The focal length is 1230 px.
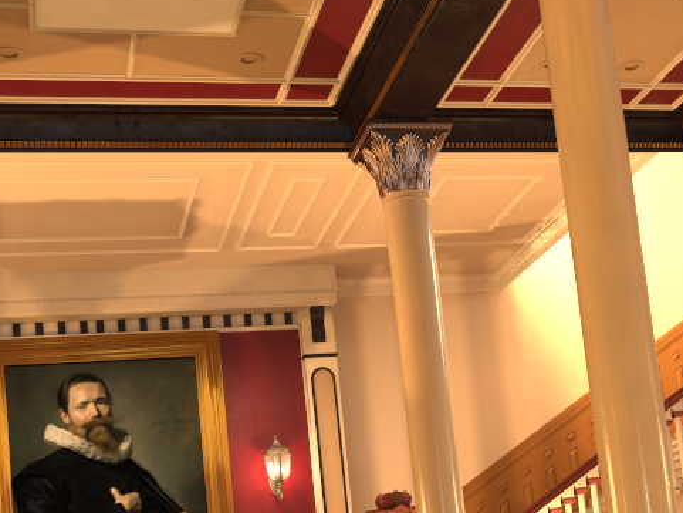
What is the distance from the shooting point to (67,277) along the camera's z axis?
13.3 m

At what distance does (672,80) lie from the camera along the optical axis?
32.8 ft

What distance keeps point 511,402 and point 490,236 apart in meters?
2.21

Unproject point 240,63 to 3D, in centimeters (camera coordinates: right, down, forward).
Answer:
(-71, -132, 905)

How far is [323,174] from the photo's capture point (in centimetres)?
1148

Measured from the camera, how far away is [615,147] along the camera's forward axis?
6.20 meters

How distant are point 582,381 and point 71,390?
603 cm

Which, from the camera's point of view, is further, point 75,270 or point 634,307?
point 75,270

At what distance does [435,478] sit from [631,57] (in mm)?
3499

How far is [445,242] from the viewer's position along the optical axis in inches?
539

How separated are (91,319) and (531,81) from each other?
5970 millimetres

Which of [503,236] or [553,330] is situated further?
[553,330]

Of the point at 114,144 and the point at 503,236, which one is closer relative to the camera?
the point at 114,144

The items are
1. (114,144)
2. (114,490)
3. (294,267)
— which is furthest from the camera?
(294,267)

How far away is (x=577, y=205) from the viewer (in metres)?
6.17

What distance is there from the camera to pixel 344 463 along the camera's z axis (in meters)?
13.6

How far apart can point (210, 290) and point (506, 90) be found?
4.87 meters

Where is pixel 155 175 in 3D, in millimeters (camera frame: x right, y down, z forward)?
(-1615, -670, 11137)

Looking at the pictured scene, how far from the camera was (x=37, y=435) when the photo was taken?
13087mm

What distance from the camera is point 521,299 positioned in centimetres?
1509

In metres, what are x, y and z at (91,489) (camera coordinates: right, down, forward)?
(-2.60, 2.45, 13.02)

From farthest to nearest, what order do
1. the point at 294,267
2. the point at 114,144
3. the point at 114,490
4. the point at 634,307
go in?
1. the point at 294,267
2. the point at 114,490
3. the point at 114,144
4. the point at 634,307

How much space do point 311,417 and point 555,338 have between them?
3.32 m
